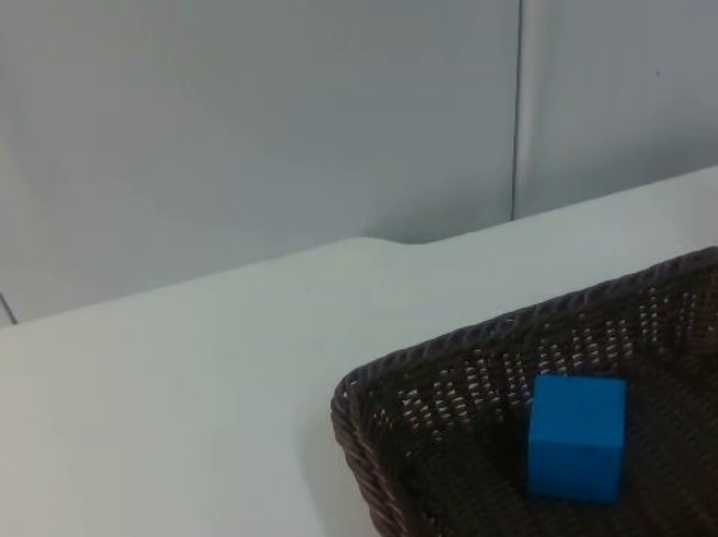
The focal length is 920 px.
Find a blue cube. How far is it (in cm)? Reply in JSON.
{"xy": [576, 435], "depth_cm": 49.1}
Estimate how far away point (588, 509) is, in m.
0.521
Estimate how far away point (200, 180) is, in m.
0.644
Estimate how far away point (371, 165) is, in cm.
67.8
